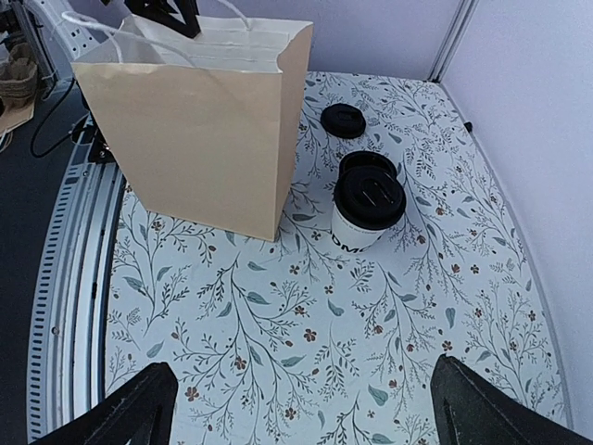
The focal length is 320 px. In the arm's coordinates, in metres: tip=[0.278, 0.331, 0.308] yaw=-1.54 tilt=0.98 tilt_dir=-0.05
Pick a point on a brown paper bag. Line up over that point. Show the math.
Brown paper bag: at (198, 115)
Spot straight below the gripper: (274, 387)
Error right in the picture ≈ -0.077 m
Error up in the picture ≈ 0.207 m
Picture right, in the arm's axes = (cos(yaw), sin(yaw)) = (cos(-1.54), sin(-1.54)) = (0.031, -1.000)
Picture up, in the arm's axes = (-sin(yaw), cos(yaw)) = (1.000, 0.031)
Move = error right · picture right + error up · picture up = -0.077 · (0.031, -1.000) + 0.207 · (1.000, 0.031) = (0.205, 0.083) m
New position = tip + move = (0.278, 0.331) + (0.205, 0.083) = (0.483, 0.414) m
Length of the move = √(0.205² + 0.083²) = 0.221 m
Lined up to begin with (within 0.02 m)? 0.221 ≥ 0.02, so no
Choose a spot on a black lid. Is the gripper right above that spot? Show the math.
Black lid: at (369, 198)
Spot straight below the gripper: (274, 387)
Error right in the picture ≈ 0.102 m
Error up in the picture ≈ 0.197 m
Picture right, in the arm's axes = (cos(yaw), sin(yaw)) = (cos(-1.54), sin(-1.54)) = (0.031, -1.000)
Picture up, in the arm's axes = (-sin(yaw), cos(yaw)) = (1.000, 0.031)
Move = error right · picture right + error up · picture up = 0.102 · (0.031, -1.000) + 0.197 · (1.000, 0.031) = (0.200, -0.096) m
New position = tip + move = (0.278, 0.331) + (0.200, -0.096) = (0.478, 0.235) m
Length of the move = √(0.200² + (-0.096)²) = 0.222 m
Lined up (within 0.02 m)? 0.222 ≥ 0.02, so no
